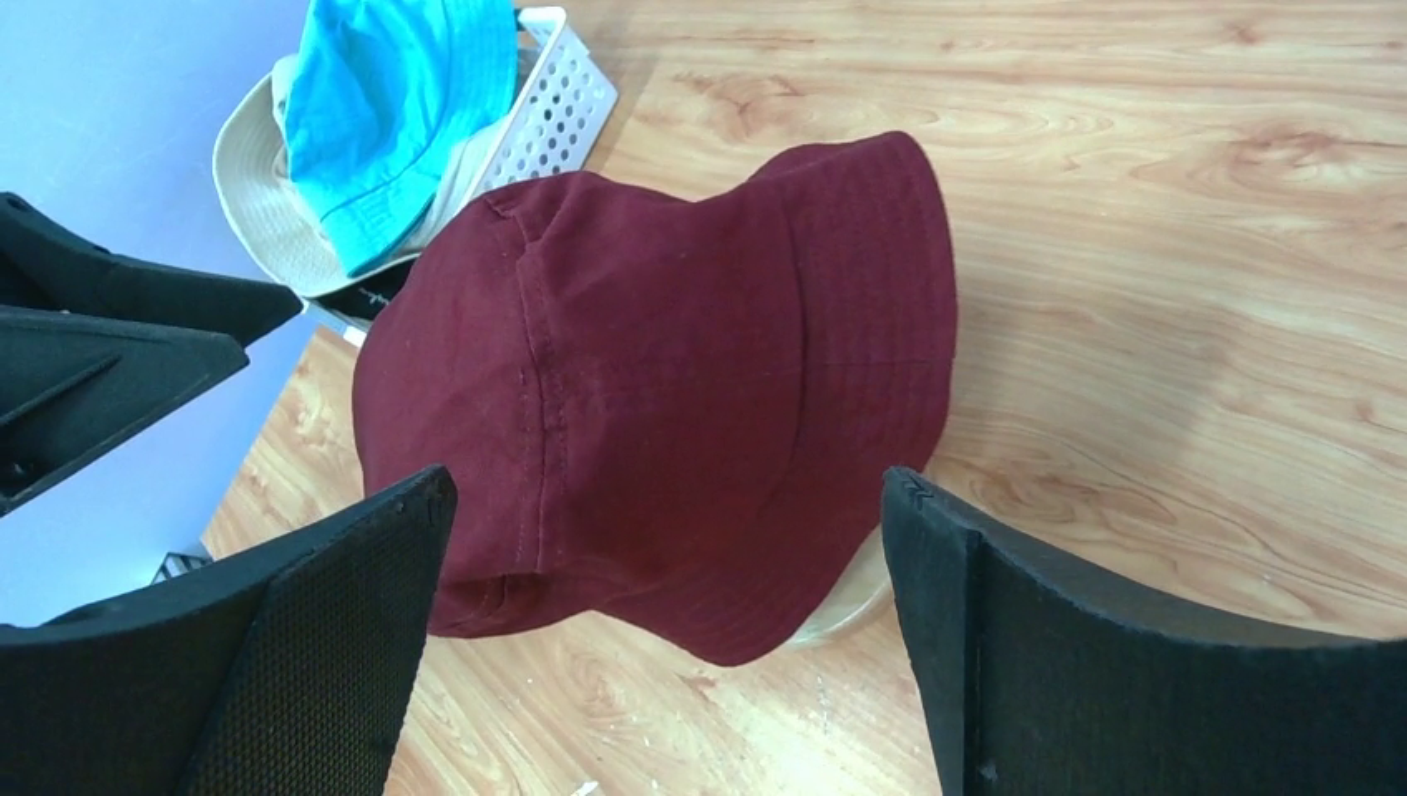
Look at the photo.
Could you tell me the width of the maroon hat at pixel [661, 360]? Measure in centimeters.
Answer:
18.7 cm
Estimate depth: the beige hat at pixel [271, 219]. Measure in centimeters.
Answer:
60.8 cm
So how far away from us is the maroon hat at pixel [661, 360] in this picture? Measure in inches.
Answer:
7.5 in
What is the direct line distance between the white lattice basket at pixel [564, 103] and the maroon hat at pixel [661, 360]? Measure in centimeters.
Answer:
43.8 cm
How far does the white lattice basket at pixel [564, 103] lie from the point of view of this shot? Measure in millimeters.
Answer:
557 mm
